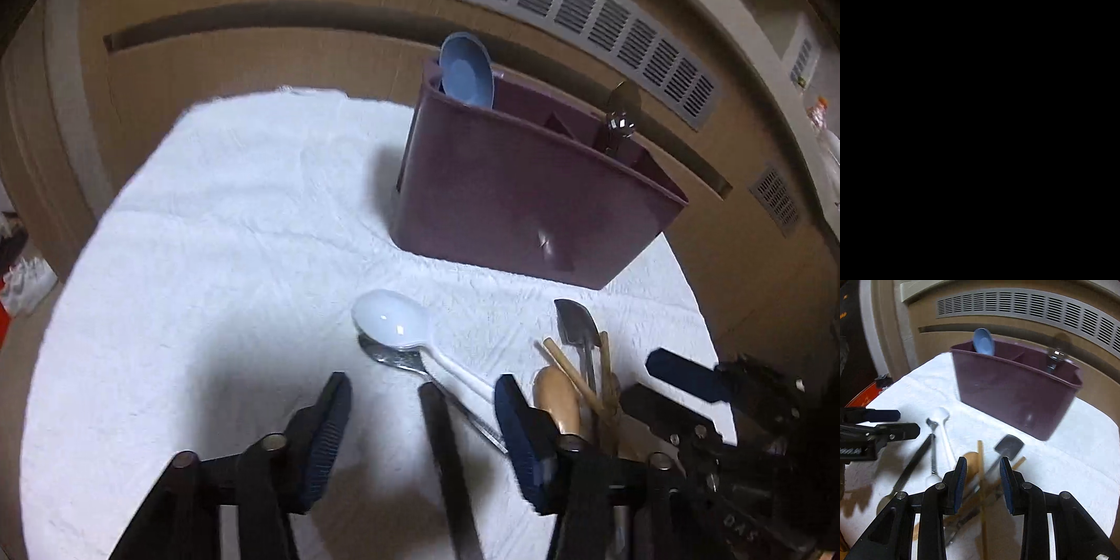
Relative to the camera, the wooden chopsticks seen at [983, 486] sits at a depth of 14.5 cm.
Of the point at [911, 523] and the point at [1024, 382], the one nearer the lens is the point at [911, 523].
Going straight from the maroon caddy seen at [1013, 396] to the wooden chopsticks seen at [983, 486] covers 11.8 cm.
